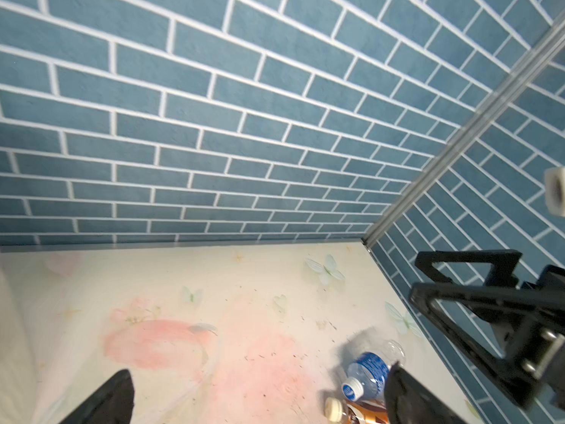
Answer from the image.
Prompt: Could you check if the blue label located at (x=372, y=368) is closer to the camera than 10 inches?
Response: no

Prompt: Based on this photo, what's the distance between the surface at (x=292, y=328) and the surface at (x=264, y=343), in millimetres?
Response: 74 millimetres

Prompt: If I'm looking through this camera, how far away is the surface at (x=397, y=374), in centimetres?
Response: 8.8 centimetres

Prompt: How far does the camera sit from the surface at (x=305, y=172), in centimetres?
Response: 58.5 centimetres

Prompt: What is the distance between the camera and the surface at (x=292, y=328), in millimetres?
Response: 528 millimetres

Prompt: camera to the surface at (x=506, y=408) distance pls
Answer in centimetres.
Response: 60.9 centimetres

